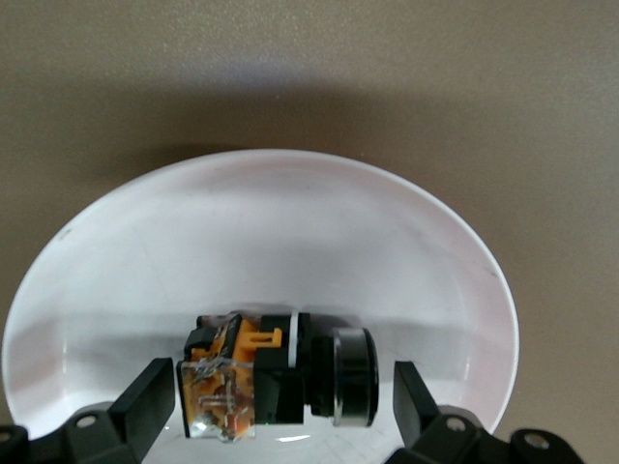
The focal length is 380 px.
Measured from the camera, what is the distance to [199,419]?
4.94 inches

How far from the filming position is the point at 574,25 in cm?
11.8

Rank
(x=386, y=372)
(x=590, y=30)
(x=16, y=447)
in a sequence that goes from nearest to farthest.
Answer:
(x=16, y=447), (x=590, y=30), (x=386, y=372)

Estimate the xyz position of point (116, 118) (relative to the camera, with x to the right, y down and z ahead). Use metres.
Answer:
(-0.061, -0.036, 0.116)

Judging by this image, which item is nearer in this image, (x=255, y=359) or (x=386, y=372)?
(x=255, y=359)

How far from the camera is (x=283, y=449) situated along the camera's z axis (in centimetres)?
17.2

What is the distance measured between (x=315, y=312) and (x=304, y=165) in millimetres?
61

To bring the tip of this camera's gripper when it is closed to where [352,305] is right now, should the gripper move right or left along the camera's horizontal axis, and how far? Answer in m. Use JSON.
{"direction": "right", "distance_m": 0.027}

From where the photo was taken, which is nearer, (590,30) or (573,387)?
(590,30)

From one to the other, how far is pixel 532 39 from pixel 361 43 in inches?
2.18

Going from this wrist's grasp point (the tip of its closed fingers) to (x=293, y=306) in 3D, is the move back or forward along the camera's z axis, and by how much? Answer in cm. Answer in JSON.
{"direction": "back", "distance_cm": 2.0}

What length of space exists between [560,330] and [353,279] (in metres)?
0.099

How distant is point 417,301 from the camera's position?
0.145 metres

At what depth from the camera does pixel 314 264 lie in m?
0.137

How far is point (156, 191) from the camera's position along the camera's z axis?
0.368 feet

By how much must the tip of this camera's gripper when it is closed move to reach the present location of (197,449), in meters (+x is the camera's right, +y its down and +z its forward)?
(-0.041, 0.037, 0.003)

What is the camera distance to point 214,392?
4.82 inches

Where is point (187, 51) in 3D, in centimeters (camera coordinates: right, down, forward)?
(-3.7, -5.4, 11.1)

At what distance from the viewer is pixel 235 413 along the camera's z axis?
125 millimetres

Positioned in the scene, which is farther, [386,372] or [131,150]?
[386,372]

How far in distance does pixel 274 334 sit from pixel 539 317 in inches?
4.49

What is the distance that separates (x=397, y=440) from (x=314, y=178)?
13.5 cm

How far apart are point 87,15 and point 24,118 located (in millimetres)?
37

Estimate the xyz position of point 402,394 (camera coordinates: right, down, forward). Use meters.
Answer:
(0.032, 0.057, 0.132)

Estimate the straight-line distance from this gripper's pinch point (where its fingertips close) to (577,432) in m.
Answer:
0.153

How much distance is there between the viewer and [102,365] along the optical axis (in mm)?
143

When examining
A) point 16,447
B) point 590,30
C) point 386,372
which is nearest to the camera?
point 16,447
